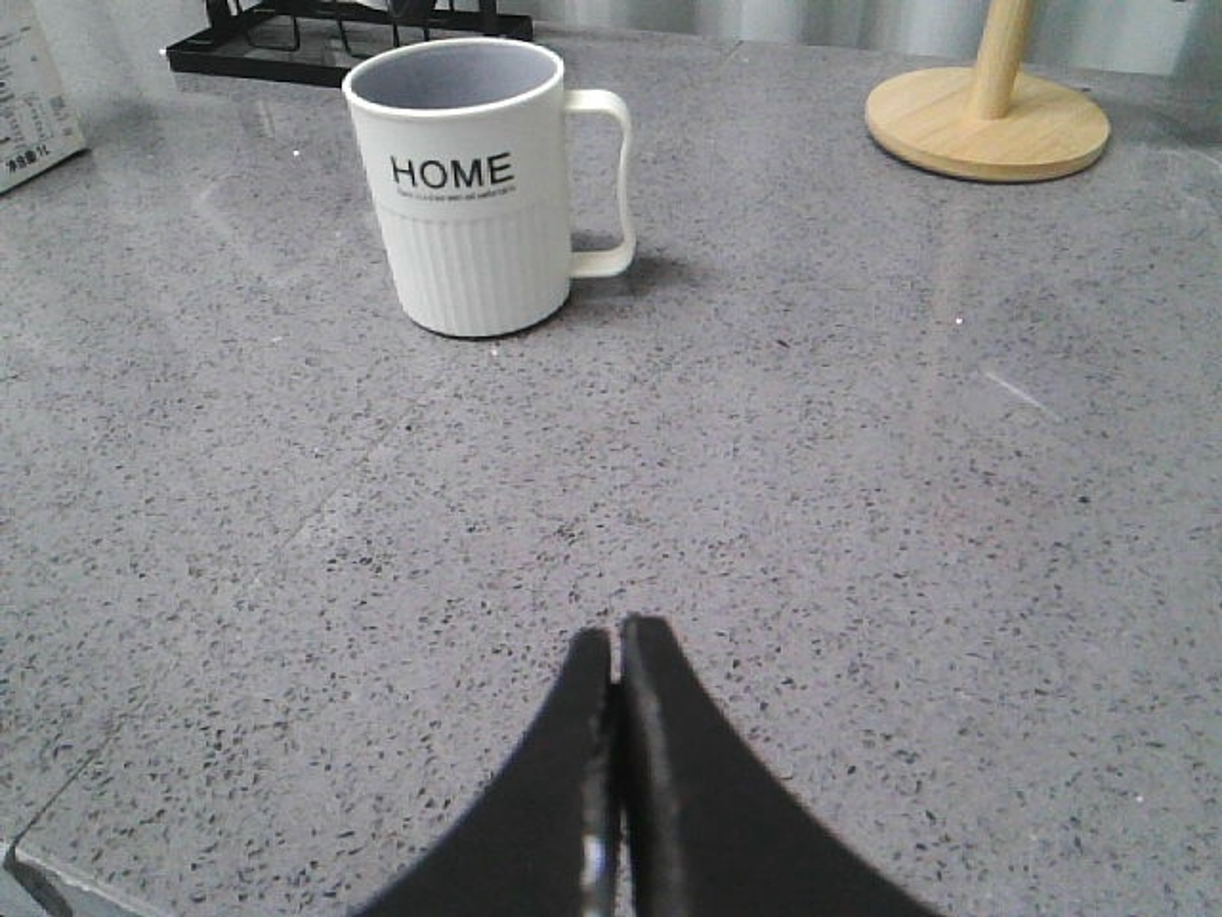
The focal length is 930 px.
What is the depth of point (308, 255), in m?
0.446
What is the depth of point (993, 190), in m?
0.467
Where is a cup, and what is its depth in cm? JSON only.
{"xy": [455, 115], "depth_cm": 31.4}
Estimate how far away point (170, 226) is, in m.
0.477
